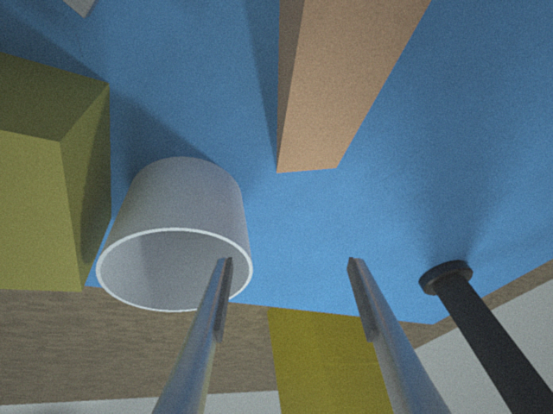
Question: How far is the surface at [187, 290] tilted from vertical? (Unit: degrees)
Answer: 1

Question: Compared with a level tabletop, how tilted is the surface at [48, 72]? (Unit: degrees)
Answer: 90

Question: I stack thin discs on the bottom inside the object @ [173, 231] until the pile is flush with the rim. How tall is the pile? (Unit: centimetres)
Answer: 8.4

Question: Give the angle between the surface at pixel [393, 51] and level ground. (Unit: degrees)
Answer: 25

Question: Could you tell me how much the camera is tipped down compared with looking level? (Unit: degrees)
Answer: 46

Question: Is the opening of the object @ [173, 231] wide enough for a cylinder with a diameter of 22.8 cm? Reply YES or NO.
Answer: NO.

